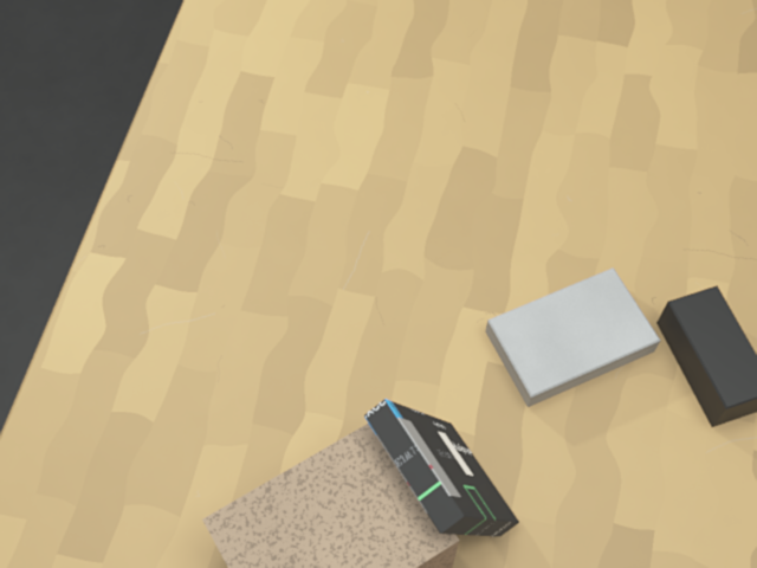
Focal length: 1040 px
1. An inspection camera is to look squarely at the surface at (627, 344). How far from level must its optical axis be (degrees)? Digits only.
89
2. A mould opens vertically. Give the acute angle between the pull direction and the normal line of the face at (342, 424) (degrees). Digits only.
0
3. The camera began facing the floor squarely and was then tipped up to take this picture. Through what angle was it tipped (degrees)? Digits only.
29
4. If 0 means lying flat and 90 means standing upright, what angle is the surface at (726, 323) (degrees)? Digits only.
0
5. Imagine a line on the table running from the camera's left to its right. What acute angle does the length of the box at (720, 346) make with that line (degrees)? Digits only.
71
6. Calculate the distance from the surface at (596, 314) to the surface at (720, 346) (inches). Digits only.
2.4
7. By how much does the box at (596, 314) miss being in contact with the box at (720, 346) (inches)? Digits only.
0.3
